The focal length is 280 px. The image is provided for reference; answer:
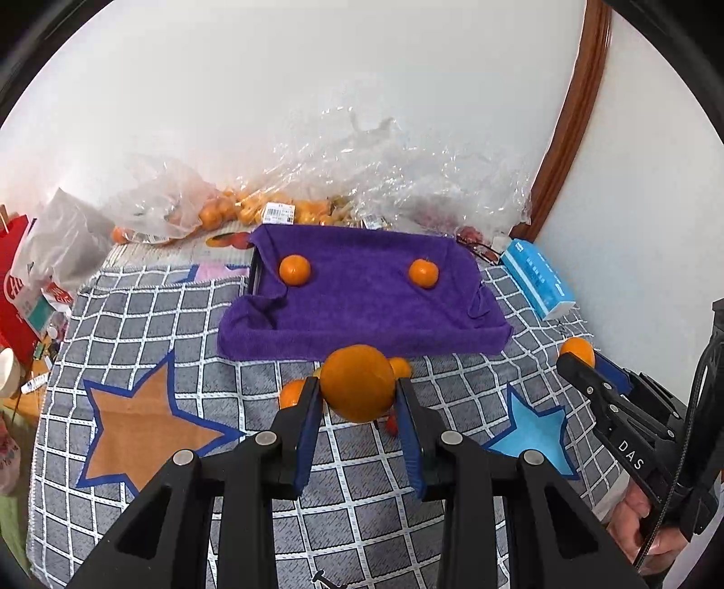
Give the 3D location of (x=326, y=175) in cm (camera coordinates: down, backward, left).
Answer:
(-23.5, -42.8, 5.2)

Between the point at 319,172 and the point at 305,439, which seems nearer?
the point at 305,439

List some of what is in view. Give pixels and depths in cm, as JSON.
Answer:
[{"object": "checked cloth", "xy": [136, 317], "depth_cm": 26.9}]

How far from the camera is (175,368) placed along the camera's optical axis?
0.24 m

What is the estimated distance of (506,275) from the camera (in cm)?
46.0

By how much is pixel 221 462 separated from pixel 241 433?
17.3 cm

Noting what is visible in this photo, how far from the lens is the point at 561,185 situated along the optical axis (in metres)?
0.52

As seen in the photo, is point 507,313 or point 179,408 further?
point 507,313

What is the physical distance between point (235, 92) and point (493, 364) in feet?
1.91

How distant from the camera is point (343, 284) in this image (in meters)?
0.37

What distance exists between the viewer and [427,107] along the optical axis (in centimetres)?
41.4

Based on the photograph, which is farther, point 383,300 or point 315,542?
point 383,300

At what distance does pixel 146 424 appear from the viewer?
19.3 cm

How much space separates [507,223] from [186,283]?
65.1cm

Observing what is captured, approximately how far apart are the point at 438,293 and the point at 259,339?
0.26 meters

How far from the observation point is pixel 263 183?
40.3 centimetres

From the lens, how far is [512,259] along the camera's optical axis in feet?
1.51

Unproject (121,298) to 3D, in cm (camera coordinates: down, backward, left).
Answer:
(-2.2, -27.4, 31.6)
